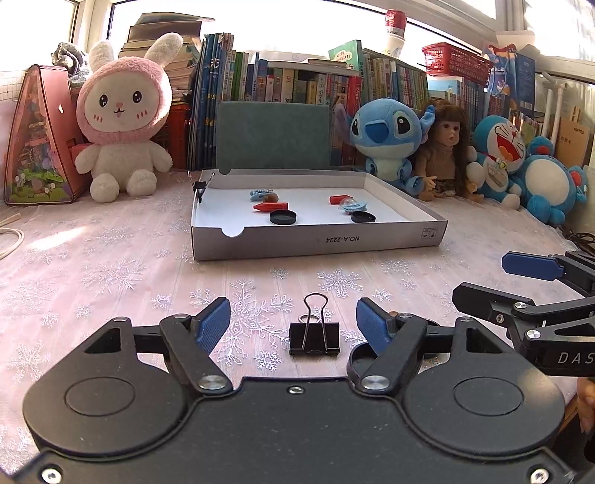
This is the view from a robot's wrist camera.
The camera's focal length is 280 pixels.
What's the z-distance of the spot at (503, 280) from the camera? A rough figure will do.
27 cm

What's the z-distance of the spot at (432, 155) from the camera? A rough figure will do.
54 cm

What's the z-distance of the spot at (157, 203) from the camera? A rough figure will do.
36 cm

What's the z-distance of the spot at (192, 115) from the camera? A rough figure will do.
49 cm

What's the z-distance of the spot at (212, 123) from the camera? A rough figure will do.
51 cm

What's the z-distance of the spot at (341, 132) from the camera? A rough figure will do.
57 cm

